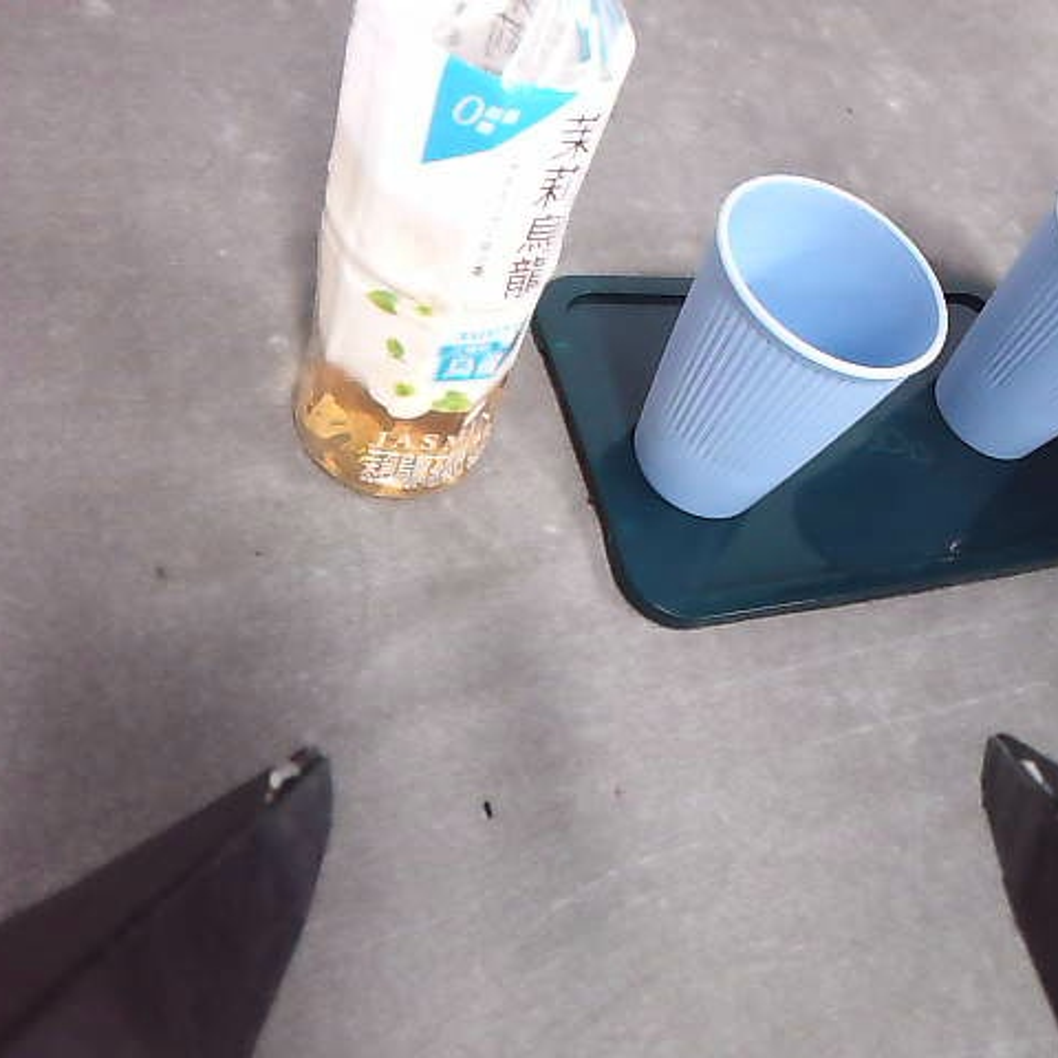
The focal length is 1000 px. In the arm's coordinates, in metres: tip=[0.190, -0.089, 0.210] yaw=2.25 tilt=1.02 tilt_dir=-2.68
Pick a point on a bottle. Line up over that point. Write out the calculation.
Bottle: pixel (474, 100)
Where the gripper would land: (433, 1041)
Gap right in the picture: about -0.036 m (measured in the arm's xy plane; from this camera angle, the point appears right of the landing spot)
Gap up in the picture: about 0.155 m
Picture right, in the arm's axes = (cos(yaw), sin(yaw)) = (cos(2.25), sin(2.25)) = (-0.628, 0.778)
Picture up, in the arm's axes = (-sin(yaw), cos(yaw)) = (-0.778, -0.628)
Move = gap right * picture right + gap up * picture up = -0.036 * (-0.628, 0.778) + 0.155 * (-0.778, -0.628) = (-0.098, -0.125) m
Target = tip + move = (0.190, -0.089) + (-0.098, -0.125) = (0.092, -0.214) m
Distance to move = sqrt((-0.098)^2 + (-0.125)^2) = 0.159 m
Lined up before the move (within 0.02 m)? 0.159 >= 0.02, so no
